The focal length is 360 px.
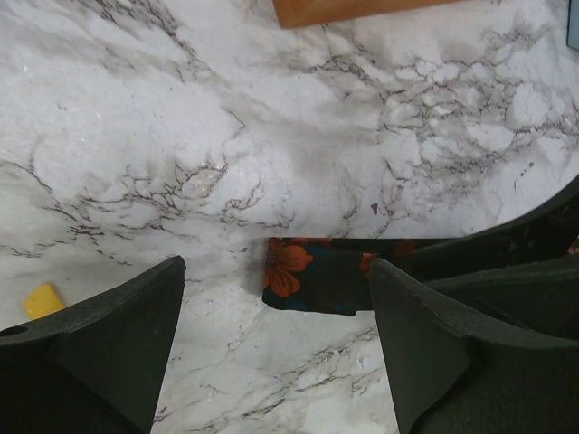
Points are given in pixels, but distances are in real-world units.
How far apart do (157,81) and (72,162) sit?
60 mm

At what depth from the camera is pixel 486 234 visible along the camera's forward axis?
21.2cm

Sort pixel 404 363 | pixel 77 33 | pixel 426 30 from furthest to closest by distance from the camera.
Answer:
pixel 426 30 > pixel 77 33 > pixel 404 363

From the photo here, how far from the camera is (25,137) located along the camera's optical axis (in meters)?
0.16

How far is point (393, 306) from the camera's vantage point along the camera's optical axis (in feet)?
0.38

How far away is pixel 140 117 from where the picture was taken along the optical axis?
0.18m

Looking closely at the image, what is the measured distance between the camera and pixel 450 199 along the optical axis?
12.37 inches

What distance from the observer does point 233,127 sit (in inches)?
8.29

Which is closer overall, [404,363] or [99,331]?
[99,331]

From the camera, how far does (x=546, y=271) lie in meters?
0.15

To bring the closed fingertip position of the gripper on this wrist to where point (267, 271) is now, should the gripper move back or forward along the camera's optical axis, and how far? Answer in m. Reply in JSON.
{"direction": "forward", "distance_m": 0.065}

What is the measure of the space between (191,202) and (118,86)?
0.229ft

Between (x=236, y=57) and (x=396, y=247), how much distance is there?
0.18m

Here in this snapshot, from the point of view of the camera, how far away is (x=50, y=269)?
6.69 inches

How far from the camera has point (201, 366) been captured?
0.21m

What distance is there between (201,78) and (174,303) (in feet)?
0.42

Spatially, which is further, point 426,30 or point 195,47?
point 426,30

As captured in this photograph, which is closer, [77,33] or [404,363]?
[404,363]

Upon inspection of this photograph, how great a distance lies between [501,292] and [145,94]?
7.86 inches

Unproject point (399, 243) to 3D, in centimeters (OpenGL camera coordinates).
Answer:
(8.4, -1.8, -27.9)

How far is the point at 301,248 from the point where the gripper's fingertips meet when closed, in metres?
0.06

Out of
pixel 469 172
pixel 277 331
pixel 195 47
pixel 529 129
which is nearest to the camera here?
pixel 195 47

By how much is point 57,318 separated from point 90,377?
1.6cm

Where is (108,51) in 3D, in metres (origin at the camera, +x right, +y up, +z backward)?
(-0.092, 0.085, -0.175)

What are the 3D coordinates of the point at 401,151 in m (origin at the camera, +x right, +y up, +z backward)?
(0.086, 0.055, -0.280)

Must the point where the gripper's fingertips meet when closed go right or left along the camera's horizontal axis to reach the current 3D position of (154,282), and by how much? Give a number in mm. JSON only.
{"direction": "left", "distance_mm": 39}

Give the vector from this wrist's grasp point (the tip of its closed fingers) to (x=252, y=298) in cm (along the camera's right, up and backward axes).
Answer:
(-1.8, -3.0, -7.6)
